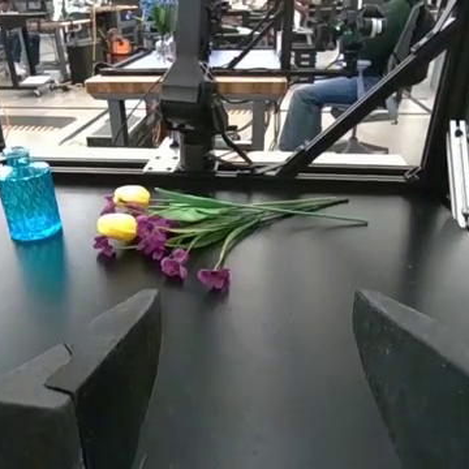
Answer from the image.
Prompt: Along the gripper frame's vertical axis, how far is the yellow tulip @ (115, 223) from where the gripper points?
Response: You'd move 0.095m down.

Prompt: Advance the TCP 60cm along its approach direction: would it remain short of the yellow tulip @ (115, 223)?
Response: Nope.

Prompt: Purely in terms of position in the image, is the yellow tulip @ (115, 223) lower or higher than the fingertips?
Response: In the image, the yellow tulip @ (115, 223) appears higher than the fingertips.

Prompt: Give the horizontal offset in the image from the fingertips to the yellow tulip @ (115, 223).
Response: Looks like 0.137m to the left.

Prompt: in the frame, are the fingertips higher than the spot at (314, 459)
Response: Yep.

